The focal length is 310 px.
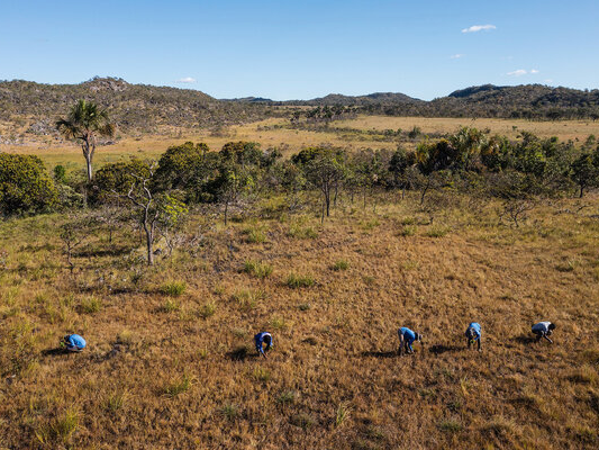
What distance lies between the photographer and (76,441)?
6.72m

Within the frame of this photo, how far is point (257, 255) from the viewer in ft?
56.8

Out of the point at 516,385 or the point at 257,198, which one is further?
the point at 257,198

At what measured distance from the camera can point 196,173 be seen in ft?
90.4

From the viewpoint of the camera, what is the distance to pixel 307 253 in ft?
57.8

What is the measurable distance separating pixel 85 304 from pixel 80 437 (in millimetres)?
6090

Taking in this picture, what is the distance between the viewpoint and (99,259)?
16165mm

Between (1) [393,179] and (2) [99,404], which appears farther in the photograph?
(1) [393,179]

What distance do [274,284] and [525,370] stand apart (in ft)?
31.3

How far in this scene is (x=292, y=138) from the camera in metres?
67.6

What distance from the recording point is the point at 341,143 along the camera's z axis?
6030cm

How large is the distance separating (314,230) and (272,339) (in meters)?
11.8

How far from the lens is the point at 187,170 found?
29.5m

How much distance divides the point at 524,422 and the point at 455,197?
1046 inches

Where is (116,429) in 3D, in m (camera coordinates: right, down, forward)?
(-4.15, 4.62, 6.99)

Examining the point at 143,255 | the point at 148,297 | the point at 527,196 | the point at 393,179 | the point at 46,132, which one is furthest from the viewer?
the point at 46,132

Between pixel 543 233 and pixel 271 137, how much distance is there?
189 ft

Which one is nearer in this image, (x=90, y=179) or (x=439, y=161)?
(x=90, y=179)

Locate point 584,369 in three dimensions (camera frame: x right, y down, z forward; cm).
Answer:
(808, 408, 860)

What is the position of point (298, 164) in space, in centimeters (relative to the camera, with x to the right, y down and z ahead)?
(-11, -706, 3603)

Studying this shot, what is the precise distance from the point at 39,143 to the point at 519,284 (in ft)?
256

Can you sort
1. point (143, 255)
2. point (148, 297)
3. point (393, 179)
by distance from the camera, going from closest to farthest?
point (148, 297) < point (143, 255) < point (393, 179)

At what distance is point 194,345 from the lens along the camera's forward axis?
395 inches
